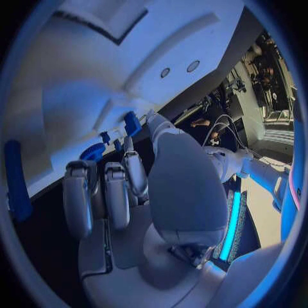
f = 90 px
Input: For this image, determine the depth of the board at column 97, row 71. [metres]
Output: It's roughly 0.044 metres from the lens.
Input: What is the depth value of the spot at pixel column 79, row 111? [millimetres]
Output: It's roughly 61 millimetres from the lens.
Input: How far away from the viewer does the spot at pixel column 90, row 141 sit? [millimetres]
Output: 128 millimetres from the camera.
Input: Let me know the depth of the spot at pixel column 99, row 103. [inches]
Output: The spot at pixel column 99, row 103 sits about 2.9 inches away.
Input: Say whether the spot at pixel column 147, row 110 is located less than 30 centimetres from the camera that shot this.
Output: Yes
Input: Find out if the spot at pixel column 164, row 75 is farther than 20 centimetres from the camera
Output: No
